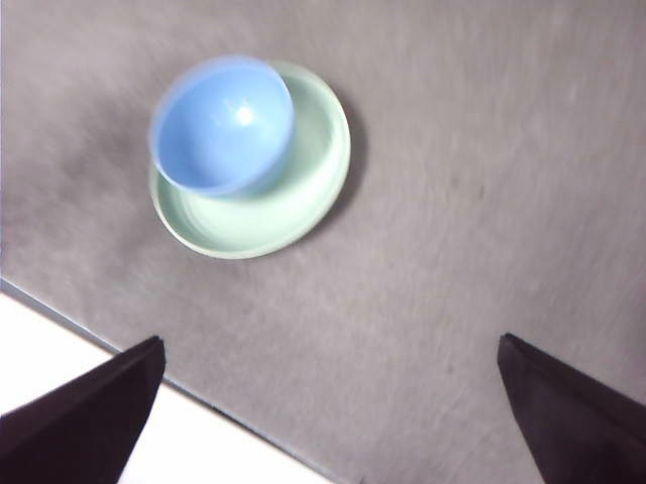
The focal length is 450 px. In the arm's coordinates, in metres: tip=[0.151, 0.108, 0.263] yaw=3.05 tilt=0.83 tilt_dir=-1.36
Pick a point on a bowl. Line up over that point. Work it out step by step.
Bowl: at (223, 123)
Spot straight below the gripper: (428, 407)
Offset right in the image ≈ -0.180 m
Offset up in the image ≈ 0.267 m
Image right, in the arm's axes = (cos(yaw), sin(yaw)) = (cos(3.05), sin(3.05)) = (-0.996, 0.091)
Image up, in the arm's axes = (-sin(yaw), cos(yaw)) = (-0.091, -0.996)
Move = offset right × image right + offset up × image up = -0.180 × (-0.996, 0.091) + 0.267 × (-0.091, -0.996) = (0.155, -0.282) m
Target = tip + move = (0.151, 0.108) + (0.155, -0.282) = (0.306, -0.174) m
Length of the move = √(0.155² + (-0.282)²) = 0.322 m
Already lined up (within 0.02 m)? 0.322 ≥ 0.02, so no
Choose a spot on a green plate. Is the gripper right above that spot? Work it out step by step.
Green plate: at (252, 226)
Spot straight below the gripper: (428, 407)
Offset right in the image ≈ -0.148 m
Offset up in the image ≈ 0.157 m
Image right, in the arm's axes = (cos(yaw), sin(yaw)) = (cos(3.05), sin(3.05)) = (-0.996, 0.091)
Image up, in the arm's axes = (-sin(yaw), cos(yaw)) = (-0.091, -0.996)
Move = offset right × image right + offset up × image up = -0.148 × (-0.996, 0.091) + 0.157 × (-0.091, -0.996) = (0.133, -0.170) m
Target = tip + move = (0.151, 0.108) + (0.133, -0.170) = (0.284, -0.062) m
Length of the move = √(0.133² + (-0.170)²) = 0.216 m
Lined up (within 0.02 m)? 0.216 ≥ 0.02, so no
